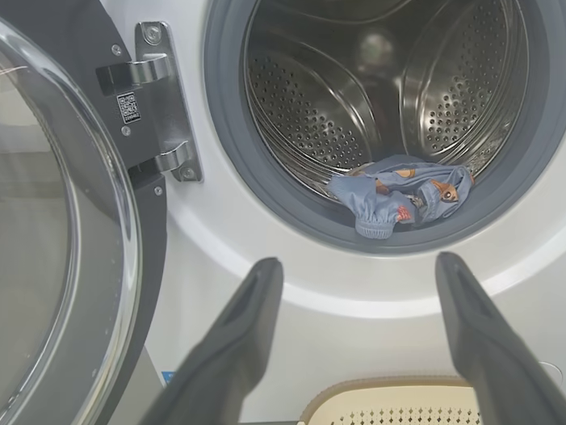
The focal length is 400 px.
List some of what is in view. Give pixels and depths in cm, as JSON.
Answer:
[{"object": "grey-blue rubber seal", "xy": [224, 123], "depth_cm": 38.6}]

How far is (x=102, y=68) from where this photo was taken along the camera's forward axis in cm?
30.9

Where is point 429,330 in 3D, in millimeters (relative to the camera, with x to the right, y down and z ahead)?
(176, 143, 446)

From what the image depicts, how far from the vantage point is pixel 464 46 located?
24.14 inches

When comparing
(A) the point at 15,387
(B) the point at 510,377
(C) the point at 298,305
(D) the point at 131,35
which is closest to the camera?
(B) the point at 510,377

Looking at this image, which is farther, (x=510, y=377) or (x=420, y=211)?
(x=420, y=211)

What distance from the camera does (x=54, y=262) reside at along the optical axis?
28.4 centimetres

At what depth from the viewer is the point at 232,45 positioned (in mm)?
353

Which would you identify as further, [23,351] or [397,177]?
[397,177]

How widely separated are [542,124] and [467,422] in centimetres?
38.2

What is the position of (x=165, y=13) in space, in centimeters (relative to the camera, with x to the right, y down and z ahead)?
(-9.3, -16.4, 35.2)

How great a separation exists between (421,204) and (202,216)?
0.23 meters

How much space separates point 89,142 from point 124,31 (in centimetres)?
16.4

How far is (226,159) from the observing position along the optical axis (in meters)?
0.41

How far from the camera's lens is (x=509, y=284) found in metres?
0.40

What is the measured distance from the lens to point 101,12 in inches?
11.90

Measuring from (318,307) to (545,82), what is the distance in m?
0.33

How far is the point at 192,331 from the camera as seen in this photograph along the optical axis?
0.49 metres
